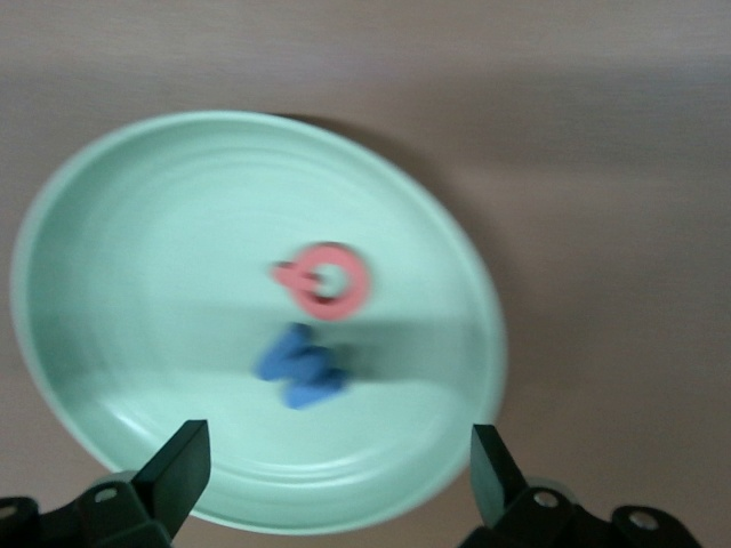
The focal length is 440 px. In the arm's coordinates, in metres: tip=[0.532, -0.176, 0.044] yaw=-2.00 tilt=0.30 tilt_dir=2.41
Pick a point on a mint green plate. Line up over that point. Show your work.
Mint green plate: pixel (149, 301)
Where the gripper would land: (355, 376)
Gap right in the image ≈ -0.095 m
Gap up in the image ≈ 0.036 m
Image right, in the arm's axes = (cos(yaw), sin(yaw)) = (cos(-2.00), sin(-2.00)) = (-0.416, -0.909)
Image up, in the arm's axes = (-sin(yaw), cos(yaw)) = (0.909, -0.416)
Move = gap right × image right + gap up × image up = -0.095 × (-0.416, -0.909) + 0.036 × (0.909, -0.416) = (0.072, 0.071) m
New position = tip + move = (0.532, -0.176) + (0.072, 0.071) = (0.604, -0.105) m
Distance to move = √(0.072² + 0.071²) = 0.101 m
Already lined up (within 0.02 m)? 0.101 ≥ 0.02, so no
